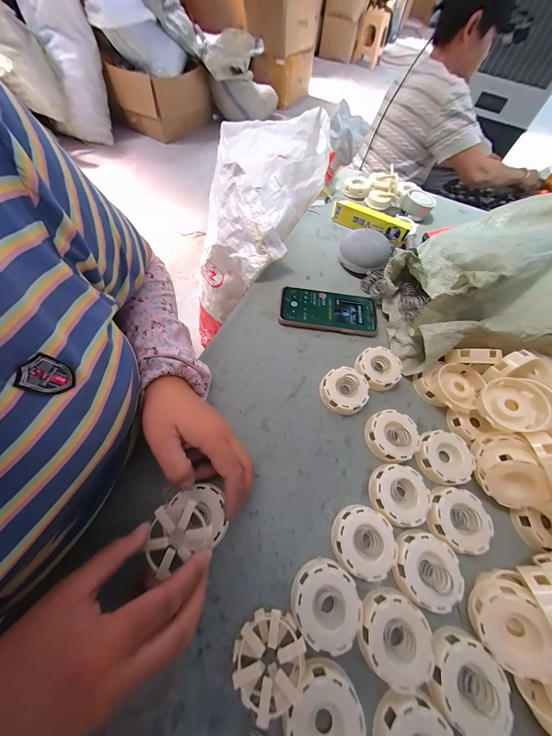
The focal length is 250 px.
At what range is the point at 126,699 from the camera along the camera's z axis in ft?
0.685

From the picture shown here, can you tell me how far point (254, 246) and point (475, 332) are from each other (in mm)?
369

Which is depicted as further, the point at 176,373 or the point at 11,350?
the point at 176,373

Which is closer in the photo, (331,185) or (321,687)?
(321,687)

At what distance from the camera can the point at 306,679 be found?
0.703 ft

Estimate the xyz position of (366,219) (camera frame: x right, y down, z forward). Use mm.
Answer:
(188, -308, 510)

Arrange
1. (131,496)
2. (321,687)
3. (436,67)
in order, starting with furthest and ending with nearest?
(436,67)
(131,496)
(321,687)

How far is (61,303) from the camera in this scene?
7.55 inches

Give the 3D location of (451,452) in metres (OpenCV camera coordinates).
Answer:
(0.230, 0.110, 0.323)

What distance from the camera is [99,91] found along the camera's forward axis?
1785mm

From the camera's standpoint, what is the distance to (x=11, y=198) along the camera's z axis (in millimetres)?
163

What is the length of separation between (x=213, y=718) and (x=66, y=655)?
0.518ft

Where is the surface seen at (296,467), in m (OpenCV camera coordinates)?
(0.026, 0.125, 0.309)

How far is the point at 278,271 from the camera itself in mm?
471

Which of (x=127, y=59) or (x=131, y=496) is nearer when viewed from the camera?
(x=131, y=496)

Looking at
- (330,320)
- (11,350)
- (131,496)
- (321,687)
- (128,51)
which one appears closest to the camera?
(11,350)

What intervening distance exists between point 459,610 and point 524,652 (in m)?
0.048

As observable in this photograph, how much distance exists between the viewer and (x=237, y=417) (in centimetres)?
33.2

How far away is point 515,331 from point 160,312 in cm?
47.9

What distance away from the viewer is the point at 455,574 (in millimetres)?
257

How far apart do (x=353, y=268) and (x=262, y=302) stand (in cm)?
18.9

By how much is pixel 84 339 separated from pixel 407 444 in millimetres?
358

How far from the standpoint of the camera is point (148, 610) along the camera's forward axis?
16.9 centimetres
